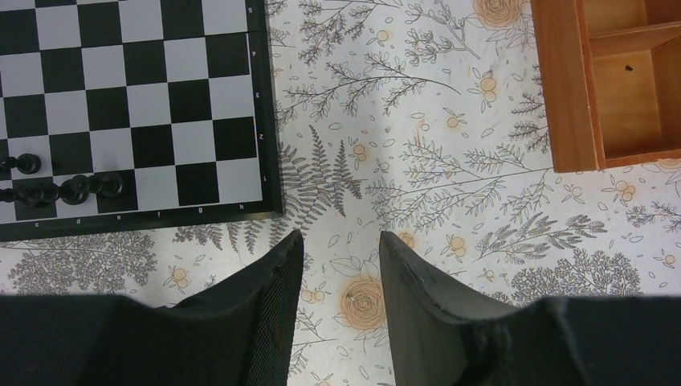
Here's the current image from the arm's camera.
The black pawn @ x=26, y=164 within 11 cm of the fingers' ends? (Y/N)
N

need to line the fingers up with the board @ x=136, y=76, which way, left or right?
Compared with the jaws, the board @ x=136, y=76 is off to the left.

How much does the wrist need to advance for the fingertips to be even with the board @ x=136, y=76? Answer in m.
Projected onto the approach axis, the distance from the fingertips to the board @ x=136, y=76 comes to 0.157 m.

